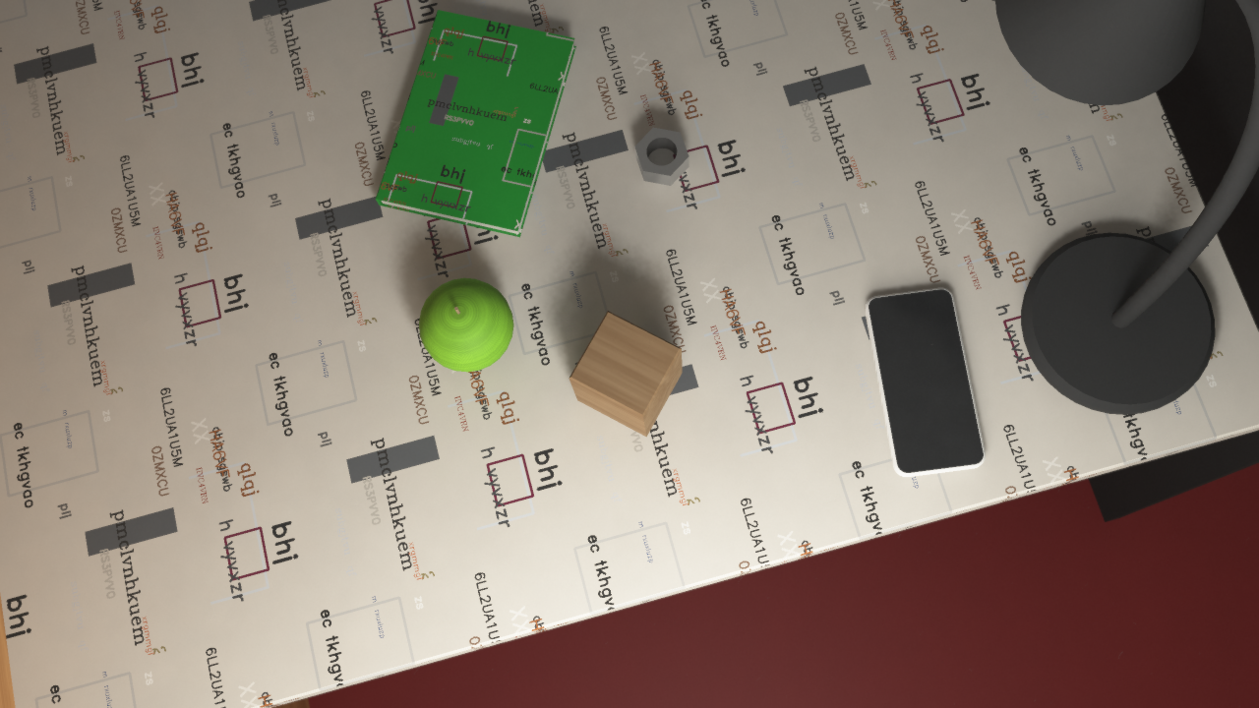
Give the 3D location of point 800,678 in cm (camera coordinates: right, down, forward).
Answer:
(22.0, 41.8, 159.7)

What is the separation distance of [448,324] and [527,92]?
0.732ft

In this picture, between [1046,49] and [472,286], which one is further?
[472,286]

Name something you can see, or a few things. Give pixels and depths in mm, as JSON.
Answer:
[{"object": "book", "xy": [477, 123], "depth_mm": 1007}, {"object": "block", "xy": [627, 373], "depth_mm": 885}]

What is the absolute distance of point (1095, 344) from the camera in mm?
931

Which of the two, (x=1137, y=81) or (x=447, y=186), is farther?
(x=447, y=186)

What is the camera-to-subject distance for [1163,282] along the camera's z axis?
84.0 cm

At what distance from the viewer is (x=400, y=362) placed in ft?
3.190

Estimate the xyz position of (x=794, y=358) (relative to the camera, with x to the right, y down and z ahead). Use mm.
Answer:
(128, 3, 958)

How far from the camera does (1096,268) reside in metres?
0.947

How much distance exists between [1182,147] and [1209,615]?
28.21 inches

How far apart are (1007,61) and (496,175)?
0.429m

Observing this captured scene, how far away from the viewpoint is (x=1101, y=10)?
0.689m

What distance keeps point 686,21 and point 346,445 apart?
44.8 cm

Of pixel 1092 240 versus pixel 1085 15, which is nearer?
pixel 1085 15

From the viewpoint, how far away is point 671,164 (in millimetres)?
983

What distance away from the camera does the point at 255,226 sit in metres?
1.008

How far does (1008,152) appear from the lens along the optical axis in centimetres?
99.4
